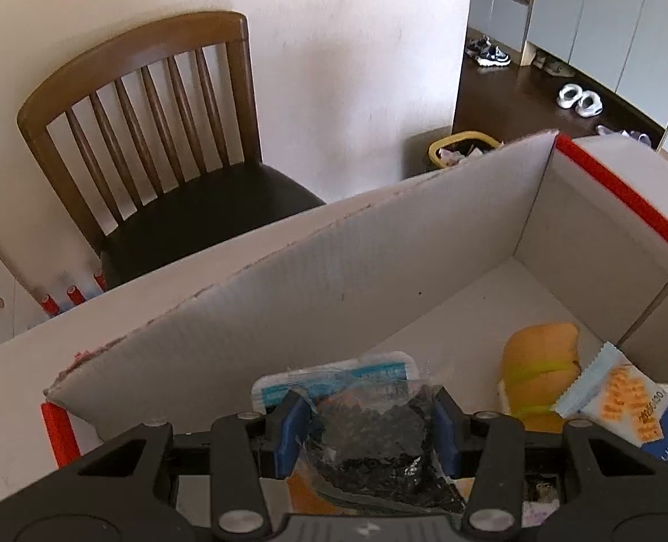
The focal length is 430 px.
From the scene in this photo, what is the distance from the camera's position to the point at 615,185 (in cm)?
18.7

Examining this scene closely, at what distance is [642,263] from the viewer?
0.623 feet

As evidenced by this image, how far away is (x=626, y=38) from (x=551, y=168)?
2059 mm

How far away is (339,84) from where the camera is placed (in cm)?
97.2

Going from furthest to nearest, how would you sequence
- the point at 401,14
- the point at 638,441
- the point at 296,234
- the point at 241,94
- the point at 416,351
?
the point at 401,14, the point at 241,94, the point at 296,234, the point at 416,351, the point at 638,441

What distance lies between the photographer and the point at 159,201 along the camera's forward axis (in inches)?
33.41

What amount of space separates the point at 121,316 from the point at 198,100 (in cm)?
65.8

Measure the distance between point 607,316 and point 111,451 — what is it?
0.883 feet

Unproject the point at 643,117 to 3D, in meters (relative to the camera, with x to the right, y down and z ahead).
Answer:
(1.528, -0.806, 1.631)

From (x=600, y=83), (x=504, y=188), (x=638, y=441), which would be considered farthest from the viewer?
(x=600, y=83)

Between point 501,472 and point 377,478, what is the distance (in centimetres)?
5.9

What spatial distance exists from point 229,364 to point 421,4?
102.2 cm

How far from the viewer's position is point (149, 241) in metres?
0.775

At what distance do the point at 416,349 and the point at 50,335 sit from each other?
264 mm

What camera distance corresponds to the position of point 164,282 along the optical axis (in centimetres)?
29.2

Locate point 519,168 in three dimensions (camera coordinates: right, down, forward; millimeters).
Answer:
(99, -56, 210)

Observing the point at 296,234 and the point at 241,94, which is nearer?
the point at 296,234

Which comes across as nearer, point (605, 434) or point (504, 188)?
point (605, 434)

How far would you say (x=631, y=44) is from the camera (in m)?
1.447

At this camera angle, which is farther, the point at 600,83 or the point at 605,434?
the point at 600,83

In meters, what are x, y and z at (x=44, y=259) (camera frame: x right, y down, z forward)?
(-0.716, -0.038, 0.879)

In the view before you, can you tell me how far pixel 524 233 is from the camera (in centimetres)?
27.0

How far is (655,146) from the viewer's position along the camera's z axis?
1.606 m
